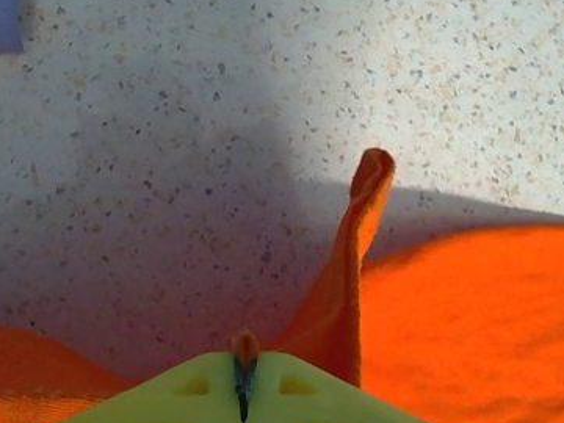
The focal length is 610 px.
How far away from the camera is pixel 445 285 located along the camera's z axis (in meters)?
0.29

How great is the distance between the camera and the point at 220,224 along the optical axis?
0.26m

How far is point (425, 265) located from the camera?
28.4cm

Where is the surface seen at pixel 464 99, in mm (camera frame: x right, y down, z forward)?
(81, -50, 276)

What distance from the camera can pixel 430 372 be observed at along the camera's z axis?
0.30 meters

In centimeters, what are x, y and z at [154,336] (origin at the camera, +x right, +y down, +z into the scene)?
(-5.6, 5.4, 26.6)

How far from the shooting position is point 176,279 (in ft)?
0.86

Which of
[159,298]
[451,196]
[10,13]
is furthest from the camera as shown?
[451,196]

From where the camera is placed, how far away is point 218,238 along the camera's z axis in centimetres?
26.4

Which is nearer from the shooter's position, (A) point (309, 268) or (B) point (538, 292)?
(A) point (309, 268)

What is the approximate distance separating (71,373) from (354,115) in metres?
0.16

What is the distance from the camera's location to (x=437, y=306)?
0.29m

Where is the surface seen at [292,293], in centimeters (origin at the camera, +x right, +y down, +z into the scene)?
(0.4, 3.6, 27.7)

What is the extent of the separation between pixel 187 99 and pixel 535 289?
0.614 feet

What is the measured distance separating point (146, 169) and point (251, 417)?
19.0 centimetres

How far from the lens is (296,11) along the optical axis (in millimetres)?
251

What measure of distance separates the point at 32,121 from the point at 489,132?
0.655 ft

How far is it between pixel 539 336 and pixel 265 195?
15.3 cm

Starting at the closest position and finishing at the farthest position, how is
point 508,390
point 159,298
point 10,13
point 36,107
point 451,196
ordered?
point 10,13 → point 36,107 → point 159,298 → point 451,196 → point 508,390

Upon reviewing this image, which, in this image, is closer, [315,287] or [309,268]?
[315,287]

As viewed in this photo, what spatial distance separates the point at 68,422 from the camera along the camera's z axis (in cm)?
7.1

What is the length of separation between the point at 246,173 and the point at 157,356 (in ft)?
0.29

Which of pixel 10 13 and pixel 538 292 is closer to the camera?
pixel 10 13
